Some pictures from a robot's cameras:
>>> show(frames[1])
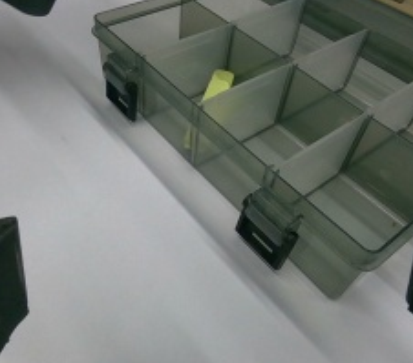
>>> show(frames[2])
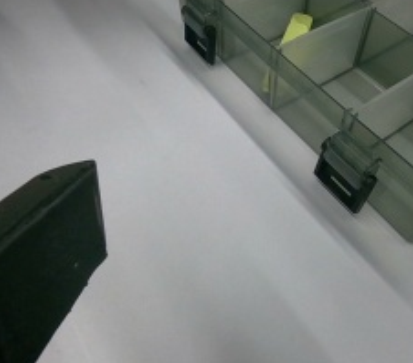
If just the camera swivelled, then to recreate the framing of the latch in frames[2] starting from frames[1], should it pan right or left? left
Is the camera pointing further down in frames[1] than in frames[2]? no
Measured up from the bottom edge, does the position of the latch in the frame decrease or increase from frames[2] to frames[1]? decrease
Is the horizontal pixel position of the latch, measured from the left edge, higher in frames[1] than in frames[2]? no
